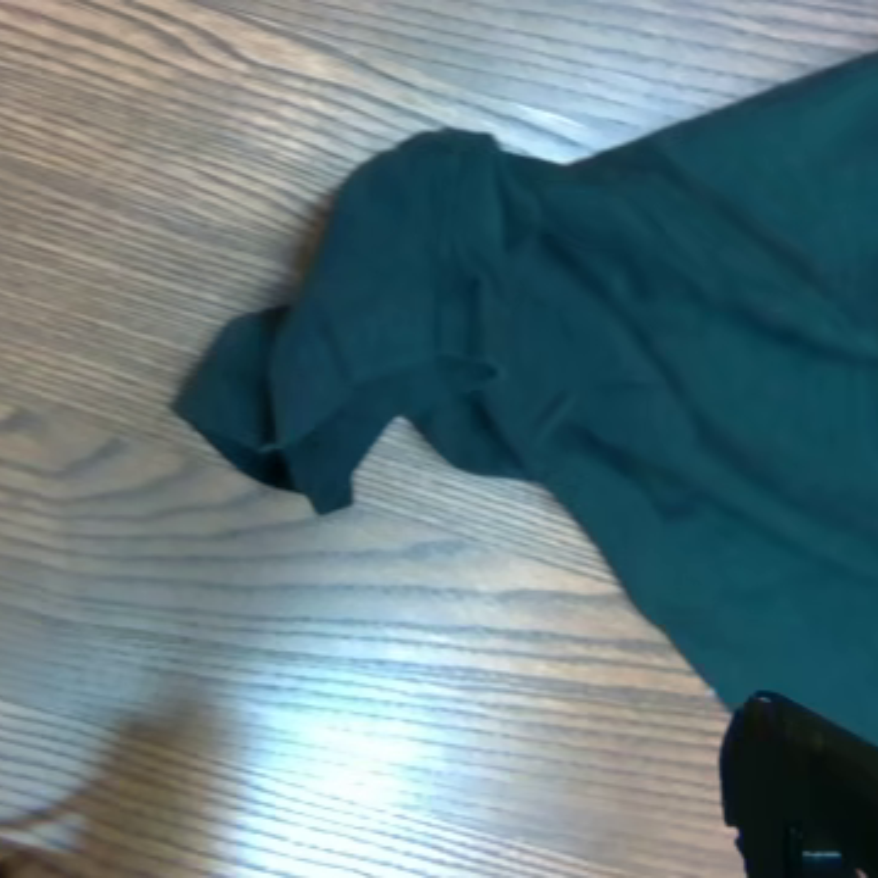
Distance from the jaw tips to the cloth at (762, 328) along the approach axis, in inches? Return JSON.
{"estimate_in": 8.6}

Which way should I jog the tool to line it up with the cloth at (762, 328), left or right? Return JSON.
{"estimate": "right"}

